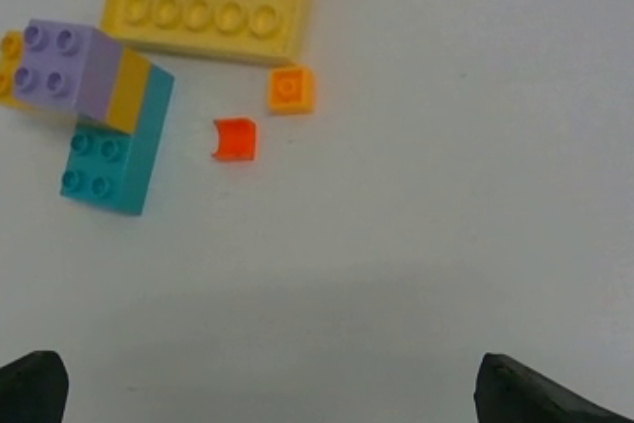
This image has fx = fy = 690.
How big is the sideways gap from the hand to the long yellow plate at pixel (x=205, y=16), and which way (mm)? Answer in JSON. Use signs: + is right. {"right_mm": -31}
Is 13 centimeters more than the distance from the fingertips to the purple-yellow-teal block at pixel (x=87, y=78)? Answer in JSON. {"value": false}
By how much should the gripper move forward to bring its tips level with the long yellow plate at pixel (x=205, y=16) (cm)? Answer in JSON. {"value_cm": 19.0}
